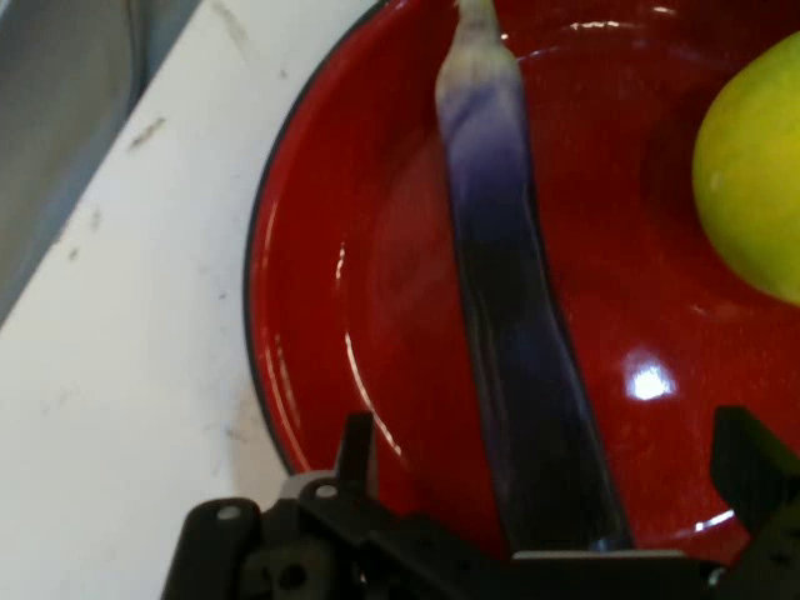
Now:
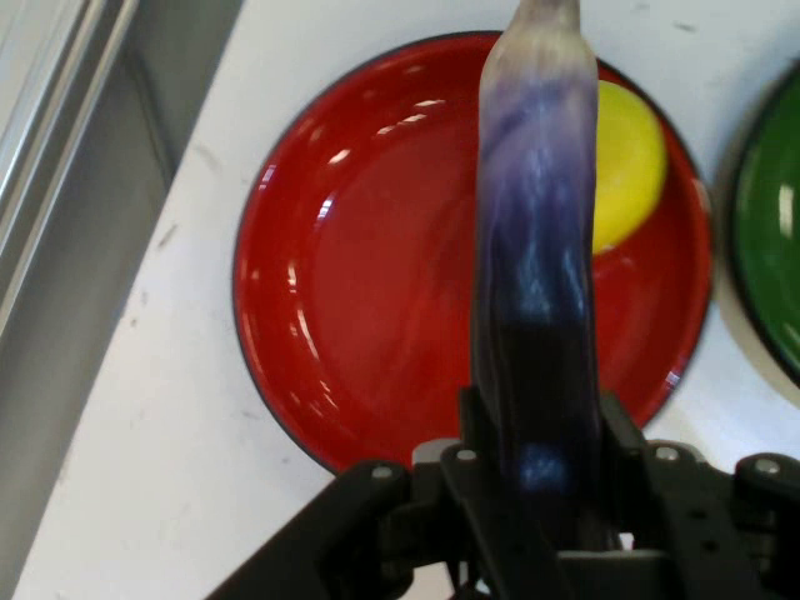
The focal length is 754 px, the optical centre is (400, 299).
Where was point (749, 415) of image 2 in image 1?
out of view
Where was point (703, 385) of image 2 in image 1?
out of view
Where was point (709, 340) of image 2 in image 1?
out of view
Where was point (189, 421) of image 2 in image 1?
[136, 423]
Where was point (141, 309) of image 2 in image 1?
[88, 236]
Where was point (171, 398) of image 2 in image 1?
[114, 381]
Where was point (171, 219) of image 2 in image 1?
[158, 108]
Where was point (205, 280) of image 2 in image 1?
[197, 213]
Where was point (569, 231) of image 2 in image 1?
moved
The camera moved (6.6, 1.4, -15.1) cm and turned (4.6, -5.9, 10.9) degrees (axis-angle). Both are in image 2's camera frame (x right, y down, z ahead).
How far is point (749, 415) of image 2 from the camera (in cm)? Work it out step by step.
Match in image 1: out of view, so can't triangulate
Depth ~ 36.7 cm
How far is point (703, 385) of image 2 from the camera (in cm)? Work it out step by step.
Match in image 1: out of view, so can't triangulate
Depth ~ 37.4 cm
